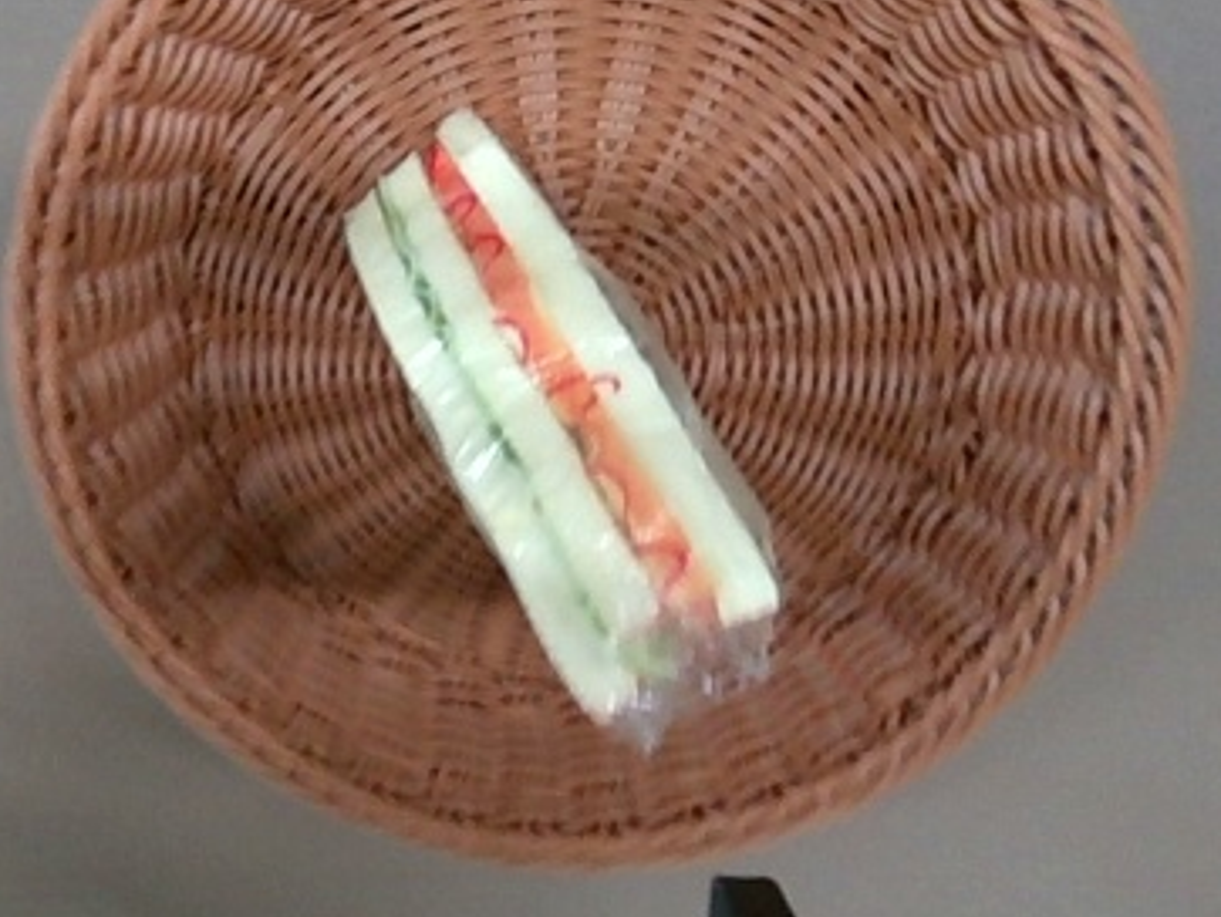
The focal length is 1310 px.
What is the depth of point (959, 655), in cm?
35.6
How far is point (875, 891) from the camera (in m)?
0.44
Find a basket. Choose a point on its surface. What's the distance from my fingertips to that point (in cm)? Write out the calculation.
Where the fingertips would meet: at (333, 895), depth ≈ 16.3 cm
Basket: at (187, 153), depth ≈ 34.8 cm
Ahead = object depth - fingertip depth = 34.8 - 16.3 = 18.5 cm
Right of the fingertips ≈ -5.3 cm
Down from the fingertips ≈ -13.8 cm
Straight-line distance = sqrt(ahead^2 + right^2 + down^2) = sqrt(18.5^2 + (-5.3)^2 + (-13.8)^2) = 23.7 cm
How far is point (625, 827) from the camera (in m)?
0.38
